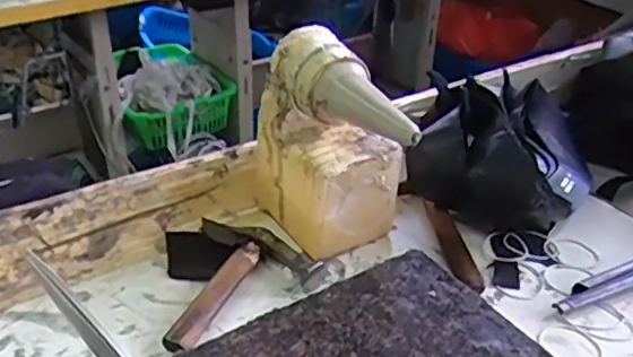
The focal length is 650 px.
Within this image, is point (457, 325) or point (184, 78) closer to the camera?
point (457, 325)

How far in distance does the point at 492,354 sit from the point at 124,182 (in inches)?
15.42

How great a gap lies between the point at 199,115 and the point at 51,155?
580mm

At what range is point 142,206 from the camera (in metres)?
0.69

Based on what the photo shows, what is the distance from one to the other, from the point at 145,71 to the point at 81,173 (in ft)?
1.57

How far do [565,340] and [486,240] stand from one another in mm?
145

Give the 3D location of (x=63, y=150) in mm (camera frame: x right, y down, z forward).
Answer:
(-894, -98, 2314)

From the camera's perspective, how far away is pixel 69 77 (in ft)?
7.16

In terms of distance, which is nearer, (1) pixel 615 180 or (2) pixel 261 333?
(2) pixel 261 333

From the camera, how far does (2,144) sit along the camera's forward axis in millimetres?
2211

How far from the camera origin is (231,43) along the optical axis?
216.0cm

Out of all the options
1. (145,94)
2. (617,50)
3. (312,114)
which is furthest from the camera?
(145,94)

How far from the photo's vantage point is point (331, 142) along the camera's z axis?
653 millimetres

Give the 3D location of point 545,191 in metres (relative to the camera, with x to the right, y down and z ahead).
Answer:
(0.234, 0.013, 0.668)

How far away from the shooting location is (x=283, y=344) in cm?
54.6

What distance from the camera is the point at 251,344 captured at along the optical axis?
54.4 cm

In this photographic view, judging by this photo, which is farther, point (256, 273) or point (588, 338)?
point (256, 273)

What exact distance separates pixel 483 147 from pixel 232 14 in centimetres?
154.5

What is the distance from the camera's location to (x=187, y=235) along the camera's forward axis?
0.70 meters

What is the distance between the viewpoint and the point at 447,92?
31.63 inches

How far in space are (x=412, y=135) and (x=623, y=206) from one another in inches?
15.54

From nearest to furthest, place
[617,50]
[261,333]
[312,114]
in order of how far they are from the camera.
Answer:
1. [261,333]
2. [312,114]
3. [617,50]

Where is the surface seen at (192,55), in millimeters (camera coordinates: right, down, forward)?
(-462, -457, 2438)
